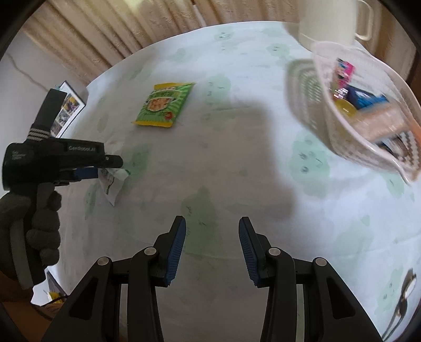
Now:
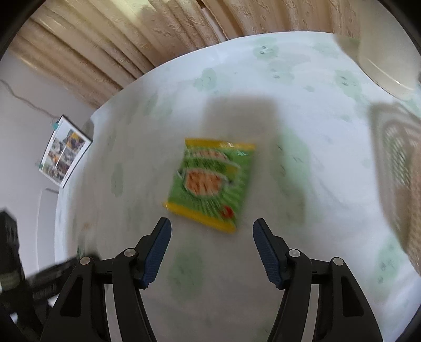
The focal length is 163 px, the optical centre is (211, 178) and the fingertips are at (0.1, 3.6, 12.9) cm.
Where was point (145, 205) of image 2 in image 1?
[118, 129]
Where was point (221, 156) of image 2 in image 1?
[172, 88]
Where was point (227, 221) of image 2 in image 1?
[168, 121]
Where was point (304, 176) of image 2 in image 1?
[223, 95]
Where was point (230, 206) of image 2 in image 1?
[171, 111]
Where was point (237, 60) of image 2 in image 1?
[202, 42]
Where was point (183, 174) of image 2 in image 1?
[148, 102]
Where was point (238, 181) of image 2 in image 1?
[179, 98]
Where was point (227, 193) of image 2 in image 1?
[171, 105]
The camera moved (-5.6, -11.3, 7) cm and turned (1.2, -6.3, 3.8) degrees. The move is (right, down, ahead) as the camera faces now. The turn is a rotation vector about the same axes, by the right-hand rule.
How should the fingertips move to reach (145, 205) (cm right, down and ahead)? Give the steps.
Match in image 1: (118, 129)
Lens distortion: too large to triangulate
Depth by eye ~ 21.0 cm
Right of the camera ~ -9.0 cm
Down from the camera ~ 3.7 cm
From the fingertips = (right, down, depth) - fingertips = (-9.0, 3.7, 21.0) - (0.1, 3.6, 12.9) = (-9.1, 0.1, 8.1) cm
Between the fingers? no
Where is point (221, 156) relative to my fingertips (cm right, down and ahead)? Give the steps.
Match in image 1: (172, 88)
Lens distortion: too large to triangulate
Depth by eye ~ 16.5 cm
Right of the camera = (x - centre x) * depth / focal length = (221 - 211) * 16.5 / 163 = 1.0 cm
Down from the camera = (y - centre y) * depth / focal length = (156 - 178) * 16.5 / 163 = -2.2 cm
From the fingertips = (right, down, depth) - fingertips = (1.0, -2.2, 16.5) - (0.1, 3.6, 12.9) = (0.9, -5.8, 3.6) cm
Between the fingers? no
